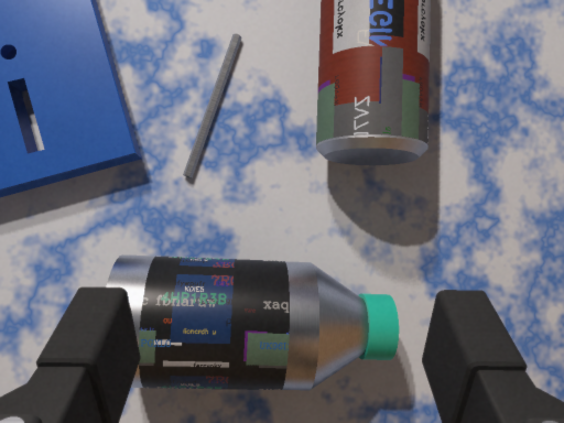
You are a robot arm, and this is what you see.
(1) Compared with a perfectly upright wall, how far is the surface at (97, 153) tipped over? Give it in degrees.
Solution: 90
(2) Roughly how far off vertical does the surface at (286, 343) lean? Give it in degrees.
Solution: 85
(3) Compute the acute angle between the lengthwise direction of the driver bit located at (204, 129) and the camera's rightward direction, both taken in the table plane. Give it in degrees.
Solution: 72
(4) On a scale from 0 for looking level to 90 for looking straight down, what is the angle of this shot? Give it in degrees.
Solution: 83
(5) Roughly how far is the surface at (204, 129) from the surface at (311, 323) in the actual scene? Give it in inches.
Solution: 4.5
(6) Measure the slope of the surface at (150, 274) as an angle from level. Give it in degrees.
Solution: 50
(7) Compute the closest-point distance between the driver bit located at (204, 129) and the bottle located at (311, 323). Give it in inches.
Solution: 1.7
